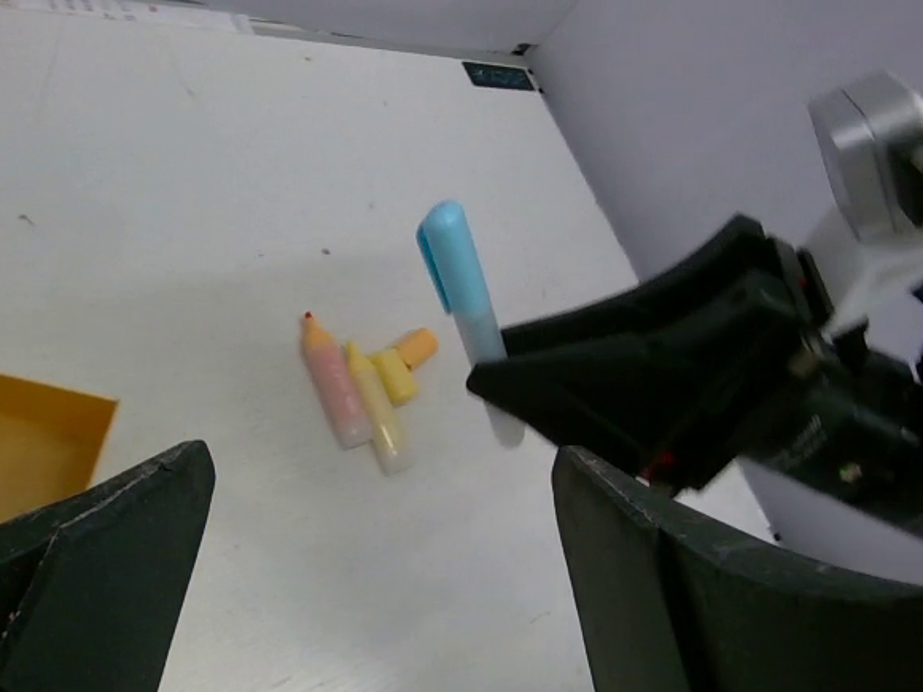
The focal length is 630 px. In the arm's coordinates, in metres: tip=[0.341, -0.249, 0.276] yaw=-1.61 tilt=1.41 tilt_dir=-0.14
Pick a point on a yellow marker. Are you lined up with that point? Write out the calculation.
Yellow marker: at (387, 430)
Where the gripper would land if lowered vertically: (151, 604)
Offset right in the image ~ 0.135 m
Offset up in the image ~ 0.130 m
Image right, in the arm's axes = (cos(yaw), sin(yaw)) = (cos(-1.61), sin(-1.61)) = (-0.039, -0.999)
Image up, in the arm's axes = (-sin(yaw), cos(yaw)) = (0.999, -0.039)
Move = offset right * image right + offset up * image up = 0.135 * (-0.039, -0.999) + 0.130 * (0.999, -0.039) = (0.125, -0.140) m
Target = tip + move = (0.341, -0.249) + (0.125, -0.140) = (0.466, -0.389) m
Distance to move = sqrt(0.125**2 + (-0.140)**2) = 0.188 m
Lined up (within 0.02 m)? 0.188 >= 0.02, so no
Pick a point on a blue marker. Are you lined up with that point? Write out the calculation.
Blue marker: at (447, 247)
Where the gripper would land if lowered vertically: (151, 604)
Offset right in the image ~ 0.040 m
Offset up in the image ~ 0.101 m
Image right, in the arm's axes = (cos(yaw), sin(yaw)) = (cos(-1.61), sin(-1.61)) = (-0.039, -0.999)
Image up, in the arm's axes = (-sin(yaw), cos(yaw)) = (0.999, -0.039)
Move = offset right * image right + offset up * image up = 0.040 * (-0.039, -0.999) + 0.101 * (0.999, -0.039) = (0.099, -0.044) m
Target = tip + move = (0.341, -0.249) + (0.099, -0.044) = (0.440, -0.293) m
Distance to move = sqrt(0.099**2 + (-0.044)**2) = 0.108 m
Lined up (within 0.02 m)? 0.108 >= 0.02, so no
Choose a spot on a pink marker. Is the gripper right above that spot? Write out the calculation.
Pink marker: at (323, 357)
Where the gripper would land if lowered vertically: (151, 604)
Offset right in the image ~ 0.081 m
Offset up in the image ~ 0.173 m
Image right, in the arm's axes = (cos(yaw), sin(yaw)) = (cos(-1.61), sin(-1.61)) = (-0.039, -0.999)
Image up, in the arm's axes = (-sin(yaw), cos(yaw)) = (0.999, -0.039)
Move = offset right * image right + offset up * image up = 0.081 * (-0.039, -0.999) + 0.173 * (0.999, -0.039) = (0.170, -0.088) m
Target = tip + move = (0.341, -0.249) + (0.170, -0.088) = (0.511, -0.337) m
Distance to move = sqrt(0.170**2 + (-0.088)**2) = 0.191 m
Lined up (within 0.02 m)? 0.191 >= 0.02, so no
